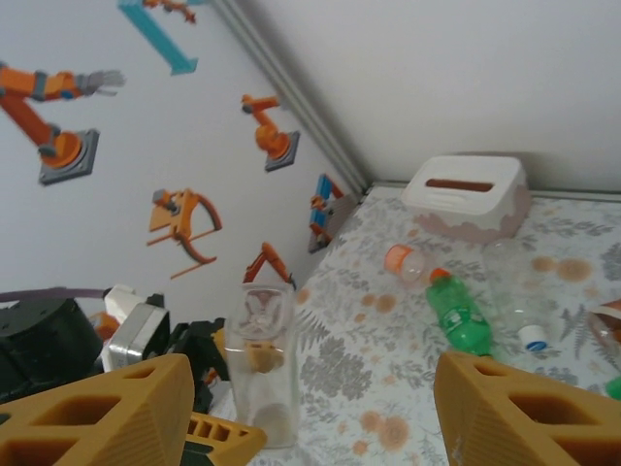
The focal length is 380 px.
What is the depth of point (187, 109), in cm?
73.8
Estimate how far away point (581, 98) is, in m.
0.52
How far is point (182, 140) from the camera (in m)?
0.74
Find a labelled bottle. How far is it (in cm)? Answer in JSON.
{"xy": [464, 325], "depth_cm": 51.1}
